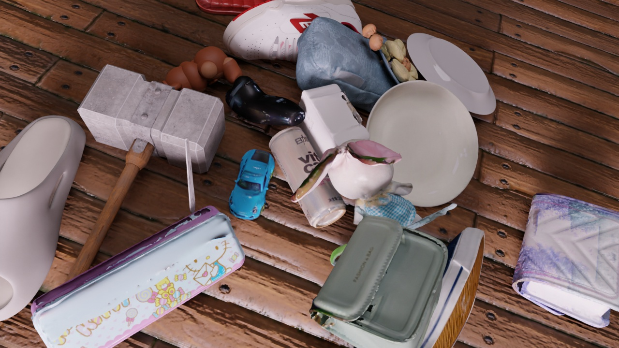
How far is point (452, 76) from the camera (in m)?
0.74
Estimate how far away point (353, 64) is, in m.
0.61
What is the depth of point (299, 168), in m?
0.57
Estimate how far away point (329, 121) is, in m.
0.58
